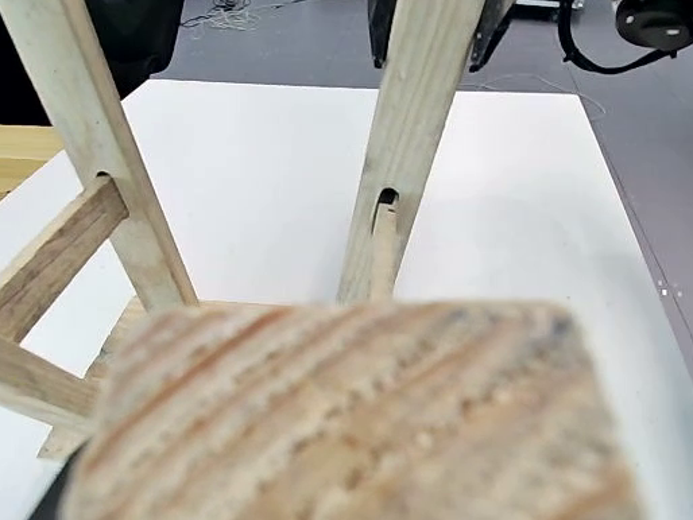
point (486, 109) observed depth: 0.595 metres.
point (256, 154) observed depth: 0.522 metres.
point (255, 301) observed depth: 0.350 metres.
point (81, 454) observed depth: 0.052 metres.
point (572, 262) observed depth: 0.381 metres.
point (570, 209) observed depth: 0.434 metres.
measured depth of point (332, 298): 0.352 metres.
